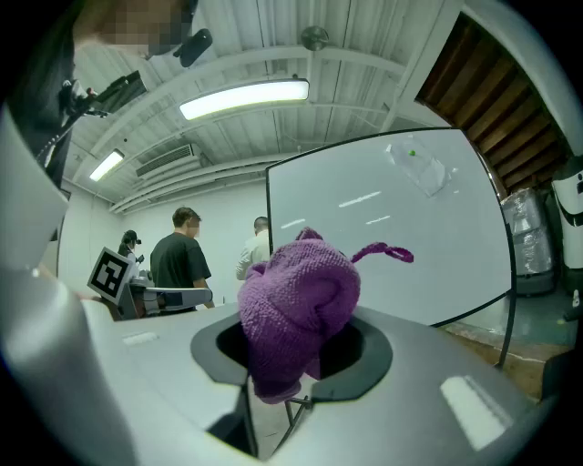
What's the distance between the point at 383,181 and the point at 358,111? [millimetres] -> 1661
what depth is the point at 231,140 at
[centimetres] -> 170.5
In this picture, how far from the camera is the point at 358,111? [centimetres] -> 136.0
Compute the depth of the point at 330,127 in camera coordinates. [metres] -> 1.658
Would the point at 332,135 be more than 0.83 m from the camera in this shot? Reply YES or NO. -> YES.
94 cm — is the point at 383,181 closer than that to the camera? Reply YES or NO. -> YES.
